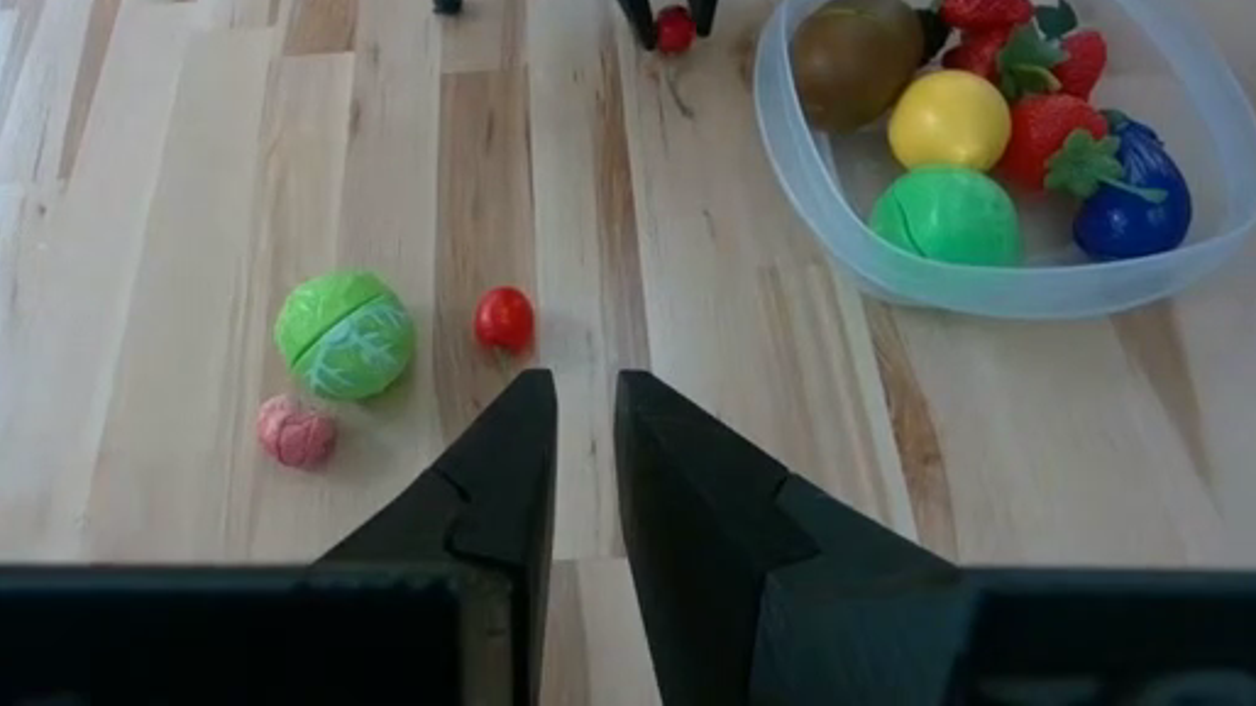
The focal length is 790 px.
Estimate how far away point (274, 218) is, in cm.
34.7
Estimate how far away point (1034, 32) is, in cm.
32.1
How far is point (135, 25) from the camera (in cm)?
40.8
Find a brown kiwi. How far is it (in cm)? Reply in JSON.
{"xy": [856, 52], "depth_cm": 31.4}
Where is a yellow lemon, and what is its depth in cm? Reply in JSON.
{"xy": [951, 118], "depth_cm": 30.9}
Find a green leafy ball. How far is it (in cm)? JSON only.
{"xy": [340, 335], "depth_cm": 27.9}
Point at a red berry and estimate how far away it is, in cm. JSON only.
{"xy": [502, 318], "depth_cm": 30.1}
